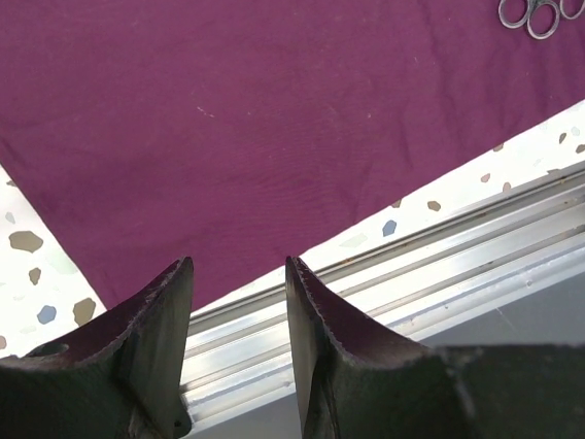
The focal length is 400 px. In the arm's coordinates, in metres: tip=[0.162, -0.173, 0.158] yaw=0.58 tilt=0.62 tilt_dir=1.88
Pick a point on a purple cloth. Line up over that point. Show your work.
Purple cloth: pixel (219, 104)
Spot straight below the gripper: (209, 180)
Gap right in the image ≈ 0.008 m
Gap up in the image ≈ 0.054 m
Image right, in the arm's axes = (cos(yaw), sin(yaw)) = (cos(0.58), sin(0.58)) = (0.836, 0.548)
Image up, in the arm's axes = (-sin(yaw), cos(yaw)) = (-0.548, 0.836)
Move = gap right · image right + gap up · image up = 0.008 · (0.836, 0.548) + 0.054 · (-0.548, 0.836) = (-0.023, 0.050) m
New position = tip + move = (0.162, -0.173) + (-0.023, 0.050) = (0.139, -0.123) m
Distance to move = √((-0.023)² + 0.050²) = 0.055 m
Lined up already (within 0.02 m)? 0.055 ≥ 0.02, so no
